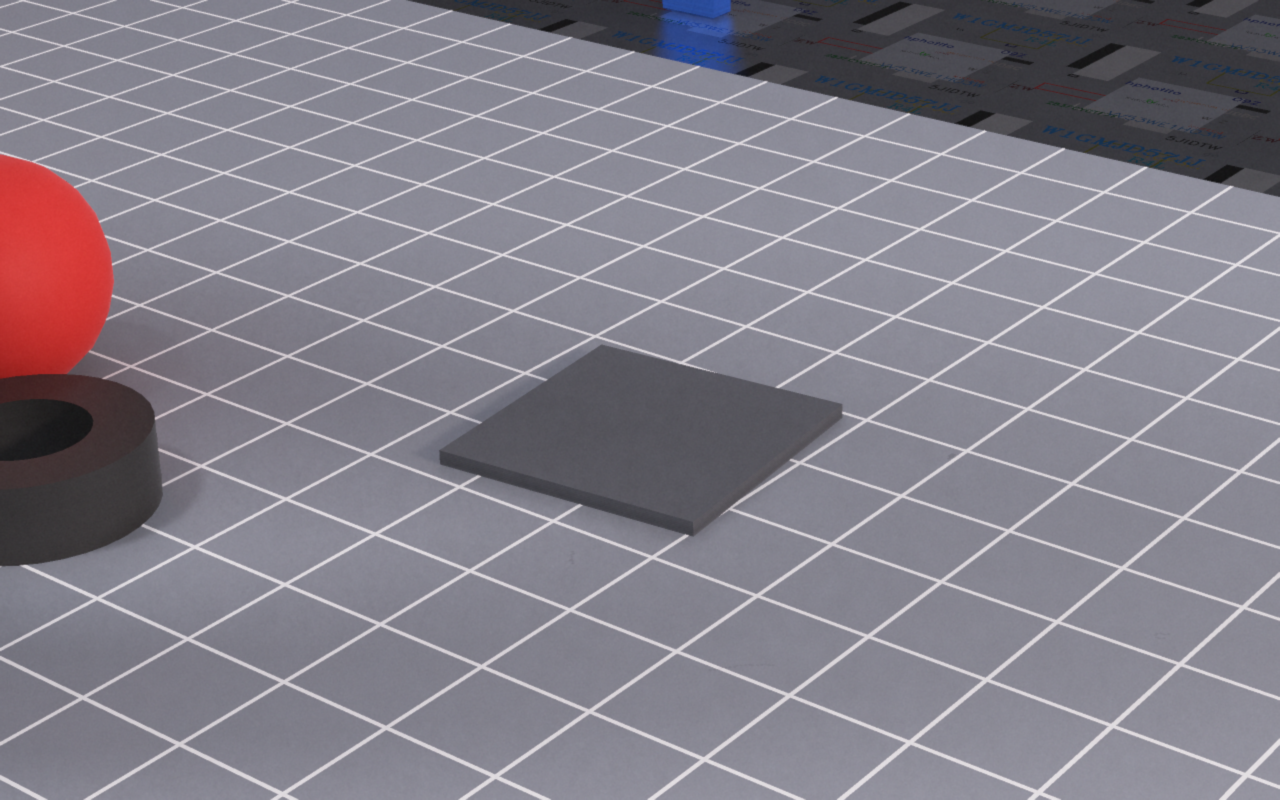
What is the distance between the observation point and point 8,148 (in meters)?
0.81

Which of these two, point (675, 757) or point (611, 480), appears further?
point (611, 480)

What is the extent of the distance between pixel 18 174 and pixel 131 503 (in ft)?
0.32

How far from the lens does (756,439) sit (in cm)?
60.1

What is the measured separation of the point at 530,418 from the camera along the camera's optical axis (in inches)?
24.14

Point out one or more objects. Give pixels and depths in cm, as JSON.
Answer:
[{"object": "tile", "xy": [643, 438], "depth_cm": 60.2}]

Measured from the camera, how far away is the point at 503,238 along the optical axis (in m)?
0.73

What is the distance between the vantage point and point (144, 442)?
572 mm

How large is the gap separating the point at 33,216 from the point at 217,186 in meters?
0.16

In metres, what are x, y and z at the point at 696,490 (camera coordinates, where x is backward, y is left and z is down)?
(-0.578, -0.013, 0.021)

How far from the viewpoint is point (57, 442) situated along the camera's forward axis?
59.7cm

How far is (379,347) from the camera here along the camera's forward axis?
662 mm

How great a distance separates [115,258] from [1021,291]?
0.835ft

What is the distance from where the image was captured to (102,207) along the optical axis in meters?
0.76

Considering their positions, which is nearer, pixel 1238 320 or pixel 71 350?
pixel 71 350

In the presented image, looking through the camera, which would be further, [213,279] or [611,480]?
[213,279]

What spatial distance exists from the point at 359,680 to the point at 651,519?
8.8 centimetres

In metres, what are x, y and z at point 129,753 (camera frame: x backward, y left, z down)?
(-0.491, 0.099, 0.068)
